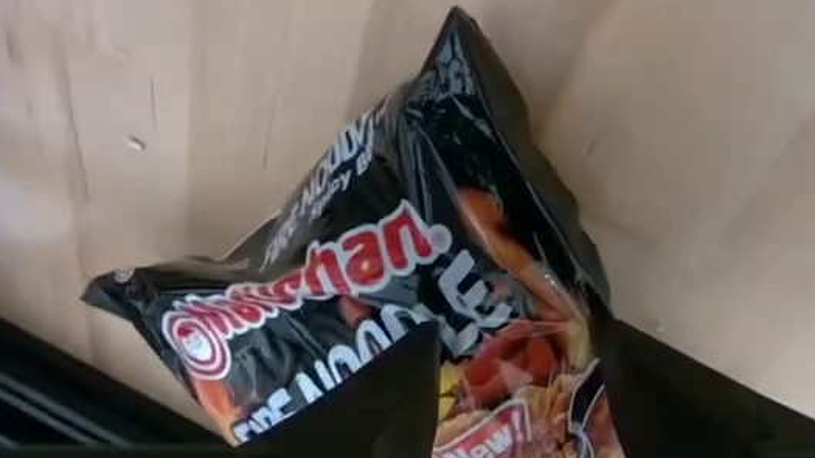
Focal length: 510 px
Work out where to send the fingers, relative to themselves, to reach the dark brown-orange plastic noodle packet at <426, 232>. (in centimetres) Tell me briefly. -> Travel 2.2 cm left, 2.5 cm up and 0.0 cm forward.
